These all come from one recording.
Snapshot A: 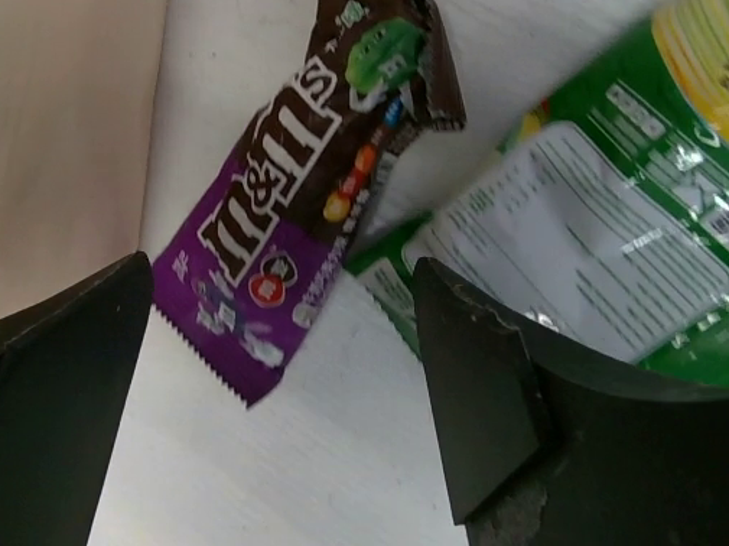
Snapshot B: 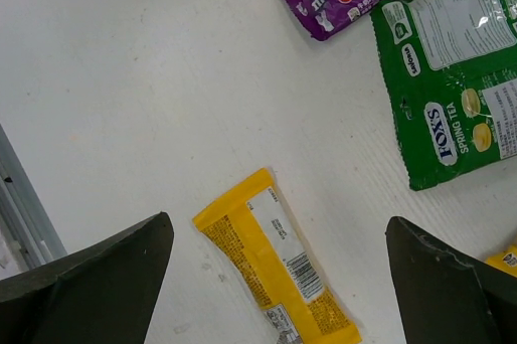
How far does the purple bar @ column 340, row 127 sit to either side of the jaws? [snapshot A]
1.6 centimetres right
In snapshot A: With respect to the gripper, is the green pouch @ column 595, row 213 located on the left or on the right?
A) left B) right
B)
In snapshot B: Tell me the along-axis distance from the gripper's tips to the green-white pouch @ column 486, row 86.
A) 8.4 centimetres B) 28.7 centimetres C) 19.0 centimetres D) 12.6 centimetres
D)
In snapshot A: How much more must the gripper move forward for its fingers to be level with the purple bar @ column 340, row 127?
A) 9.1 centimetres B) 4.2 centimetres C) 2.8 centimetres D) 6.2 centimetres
C)
